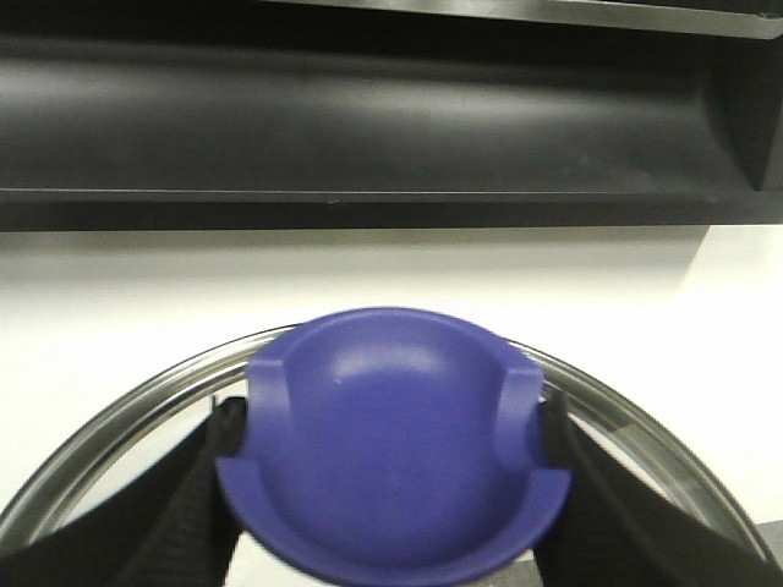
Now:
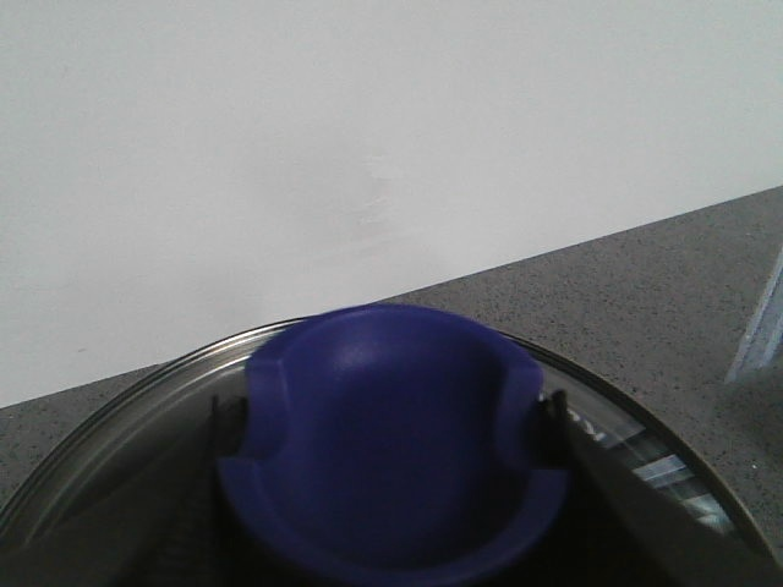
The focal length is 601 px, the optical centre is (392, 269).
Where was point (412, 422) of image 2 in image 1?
moved
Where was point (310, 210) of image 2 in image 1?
hidden
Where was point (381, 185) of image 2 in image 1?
hidden
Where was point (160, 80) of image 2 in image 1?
hidden
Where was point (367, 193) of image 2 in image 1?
hidden
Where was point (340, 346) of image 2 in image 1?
moved
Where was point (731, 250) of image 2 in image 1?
out of view
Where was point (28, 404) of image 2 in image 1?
out of view
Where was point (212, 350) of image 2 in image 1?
moved
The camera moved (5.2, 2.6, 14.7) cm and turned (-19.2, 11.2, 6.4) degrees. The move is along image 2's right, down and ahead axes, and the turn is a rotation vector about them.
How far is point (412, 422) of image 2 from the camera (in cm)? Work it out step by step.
Match in image 1: it moved, so can't triangulate
Depth by eye: about 11.5 cm
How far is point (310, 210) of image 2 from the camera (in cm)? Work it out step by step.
Match in image 1: hidden, so can't triangulate
Depth by eye: about 37.9 cm
